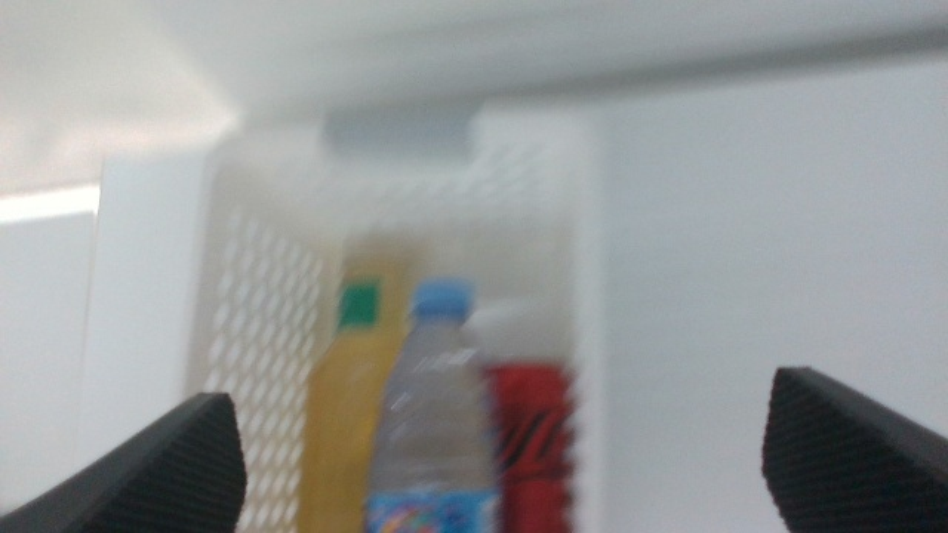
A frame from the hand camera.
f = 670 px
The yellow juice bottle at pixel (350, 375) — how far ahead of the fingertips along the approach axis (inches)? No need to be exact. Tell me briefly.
9 inches more.
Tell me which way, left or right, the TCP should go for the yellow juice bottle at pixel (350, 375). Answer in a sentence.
For the yellow juice bottle at pixel (350, 375), it's left.
